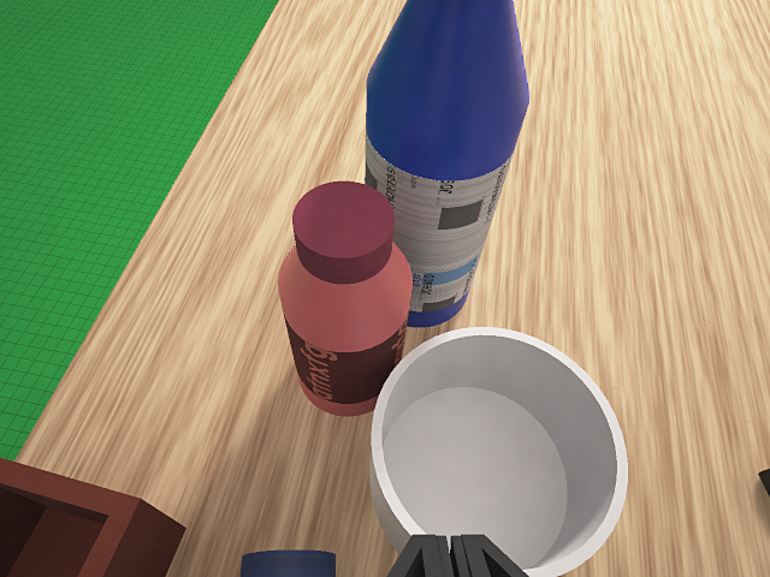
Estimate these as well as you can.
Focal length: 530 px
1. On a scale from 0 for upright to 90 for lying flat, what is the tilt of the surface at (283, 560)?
90 deg
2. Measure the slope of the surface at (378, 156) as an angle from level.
89 deg
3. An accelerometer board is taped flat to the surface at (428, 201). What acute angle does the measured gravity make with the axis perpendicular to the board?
90 deg
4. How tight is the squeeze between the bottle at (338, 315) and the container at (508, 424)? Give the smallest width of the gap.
5 millimeters
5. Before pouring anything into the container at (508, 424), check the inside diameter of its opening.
77 millimeters
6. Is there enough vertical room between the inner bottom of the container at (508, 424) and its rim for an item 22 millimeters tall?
yes
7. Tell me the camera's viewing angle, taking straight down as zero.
34 deg
